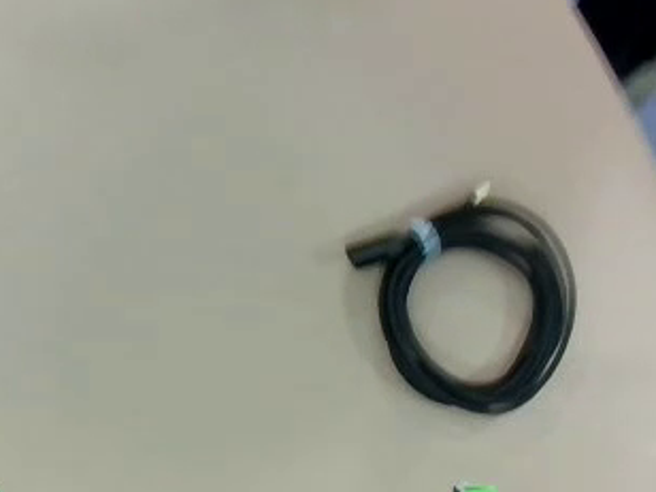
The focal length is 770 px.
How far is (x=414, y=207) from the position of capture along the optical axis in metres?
0.473

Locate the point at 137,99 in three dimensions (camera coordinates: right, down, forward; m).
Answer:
(-0.110, -0.088, 0.446)

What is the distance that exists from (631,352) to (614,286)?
0.148 ft

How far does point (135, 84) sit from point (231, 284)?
132 millimetres

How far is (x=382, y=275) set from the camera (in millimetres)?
462

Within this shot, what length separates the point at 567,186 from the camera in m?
0.499

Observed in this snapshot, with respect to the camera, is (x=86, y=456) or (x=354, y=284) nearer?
(x=86, y=456)

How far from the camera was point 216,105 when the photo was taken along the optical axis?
0.455 metres

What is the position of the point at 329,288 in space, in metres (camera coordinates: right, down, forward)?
(0.001, 0.025, 0.455)

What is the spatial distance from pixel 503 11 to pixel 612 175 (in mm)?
130

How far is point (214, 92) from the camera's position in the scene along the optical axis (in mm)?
456

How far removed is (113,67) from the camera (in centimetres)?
44.5

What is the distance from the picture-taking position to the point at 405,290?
0.455 metres

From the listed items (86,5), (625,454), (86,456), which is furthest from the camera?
(625,454)

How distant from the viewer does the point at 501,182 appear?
488 millimetres

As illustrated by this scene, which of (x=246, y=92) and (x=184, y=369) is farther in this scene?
(x=246, y=92)

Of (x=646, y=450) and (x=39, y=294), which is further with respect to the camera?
(x=646, y=450)

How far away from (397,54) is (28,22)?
0.749 feet

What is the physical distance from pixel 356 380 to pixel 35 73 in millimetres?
264

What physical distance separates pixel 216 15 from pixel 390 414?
26.2cm

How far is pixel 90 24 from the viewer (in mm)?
446

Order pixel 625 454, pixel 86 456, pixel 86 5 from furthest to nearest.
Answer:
pixel 625 454 > pixel 86 5 > pixel 86 456

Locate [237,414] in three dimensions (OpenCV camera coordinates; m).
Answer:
(-0.051, 0.096, 0.435)
